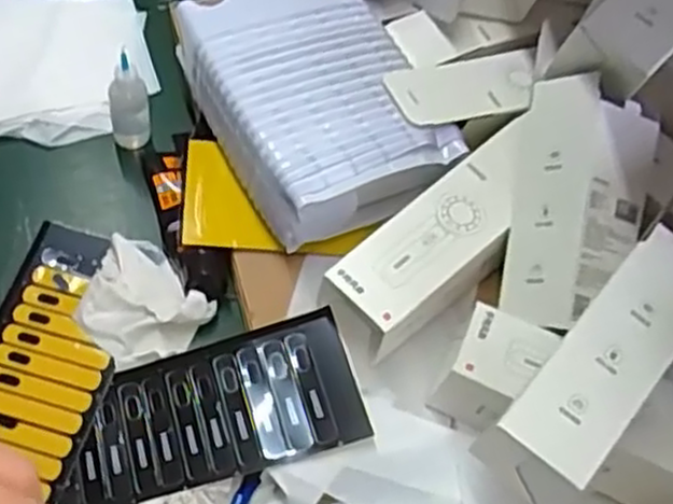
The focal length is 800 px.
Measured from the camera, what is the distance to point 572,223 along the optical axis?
61.0cm

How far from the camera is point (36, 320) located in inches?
24.83

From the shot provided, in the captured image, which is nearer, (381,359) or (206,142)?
(381,359)

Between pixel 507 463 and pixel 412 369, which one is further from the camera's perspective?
pixel 412 369

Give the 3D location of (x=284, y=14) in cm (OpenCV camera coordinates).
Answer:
(-4.6, -20.2, 71.2)

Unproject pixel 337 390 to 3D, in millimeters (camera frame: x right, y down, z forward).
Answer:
(0, 105, 608)

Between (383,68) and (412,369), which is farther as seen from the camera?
(383,68)

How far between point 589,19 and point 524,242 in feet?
0.530

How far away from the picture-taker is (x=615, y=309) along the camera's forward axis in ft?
1.766

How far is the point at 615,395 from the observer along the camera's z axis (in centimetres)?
51.4

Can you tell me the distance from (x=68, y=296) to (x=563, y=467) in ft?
1.307

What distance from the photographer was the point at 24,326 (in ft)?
2.057

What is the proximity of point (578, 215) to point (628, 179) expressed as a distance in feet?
0.179

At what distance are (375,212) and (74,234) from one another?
0.259m

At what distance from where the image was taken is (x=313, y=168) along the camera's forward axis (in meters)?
0.621

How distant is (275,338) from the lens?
2.051 ft

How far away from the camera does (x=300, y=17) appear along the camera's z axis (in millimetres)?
714

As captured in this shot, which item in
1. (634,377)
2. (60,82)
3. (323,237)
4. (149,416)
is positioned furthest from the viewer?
(60,82)

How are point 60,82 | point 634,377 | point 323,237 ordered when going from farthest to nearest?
point 60,82
point 323,237
point 634,377

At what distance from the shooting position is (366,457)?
583 mm

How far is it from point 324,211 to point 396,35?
23.0 cm

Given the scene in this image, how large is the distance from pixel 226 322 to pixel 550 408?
0.913ft

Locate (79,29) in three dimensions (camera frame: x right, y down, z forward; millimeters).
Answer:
(-253, -219, 786)
